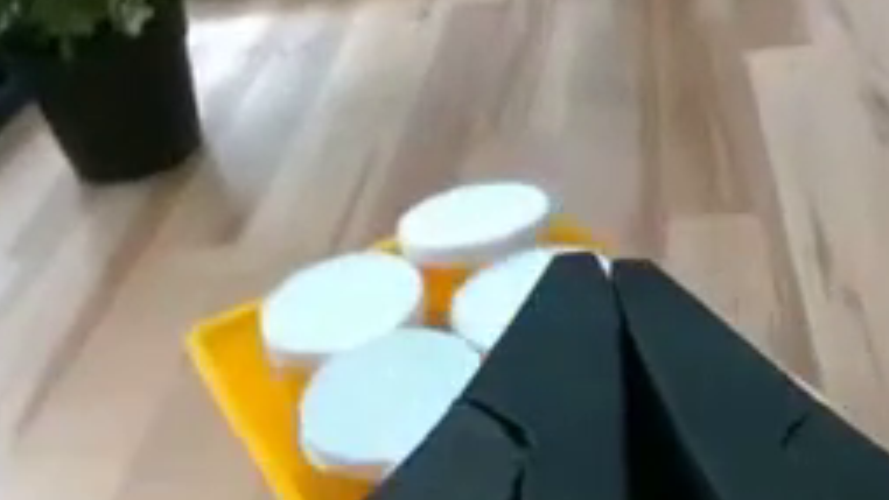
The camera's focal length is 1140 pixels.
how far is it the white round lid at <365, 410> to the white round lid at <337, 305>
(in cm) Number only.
4.6
